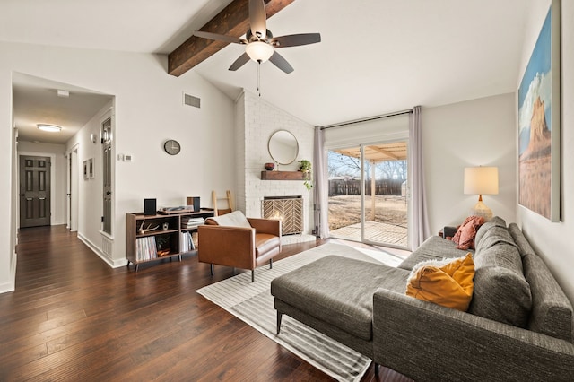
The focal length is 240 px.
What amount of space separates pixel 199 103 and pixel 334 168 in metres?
2.99

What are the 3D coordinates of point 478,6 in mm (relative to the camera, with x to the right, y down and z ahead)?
(1756, -1690, 2244)

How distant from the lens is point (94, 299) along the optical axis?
248cm

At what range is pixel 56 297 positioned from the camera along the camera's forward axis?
8.28ft

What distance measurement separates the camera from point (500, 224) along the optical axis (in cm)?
248

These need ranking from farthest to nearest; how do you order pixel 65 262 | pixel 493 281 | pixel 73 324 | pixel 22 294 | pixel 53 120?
pixel 53 120 → pixel 65 262 → pixel 22 294 → pixel 73 324 → pixel 493 281

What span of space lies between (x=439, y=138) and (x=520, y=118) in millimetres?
1495

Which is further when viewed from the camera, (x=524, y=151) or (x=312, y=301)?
(x=524, y=151)

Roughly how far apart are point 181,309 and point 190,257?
169 centimetres

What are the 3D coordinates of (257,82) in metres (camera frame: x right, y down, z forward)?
(-0.50, -1.84, 4.16)

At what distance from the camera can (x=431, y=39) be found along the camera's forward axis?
2668mm

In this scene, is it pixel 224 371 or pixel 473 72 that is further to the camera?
pixel 473 72

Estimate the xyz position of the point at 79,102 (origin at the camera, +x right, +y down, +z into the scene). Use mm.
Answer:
(-3213, -1367, 3787)

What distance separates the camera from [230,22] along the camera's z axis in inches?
108

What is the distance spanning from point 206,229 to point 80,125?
4.29 meters

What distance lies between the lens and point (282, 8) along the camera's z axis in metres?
2.44

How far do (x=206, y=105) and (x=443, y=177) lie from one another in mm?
4195

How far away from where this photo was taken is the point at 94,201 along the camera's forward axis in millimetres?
4477

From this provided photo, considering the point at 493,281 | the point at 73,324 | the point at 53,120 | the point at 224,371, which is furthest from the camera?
the point at 53,120

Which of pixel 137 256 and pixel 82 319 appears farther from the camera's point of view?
pixel 137 256

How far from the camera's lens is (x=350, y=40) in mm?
2924

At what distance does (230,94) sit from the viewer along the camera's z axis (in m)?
4.70

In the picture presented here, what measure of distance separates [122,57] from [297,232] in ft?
13.6
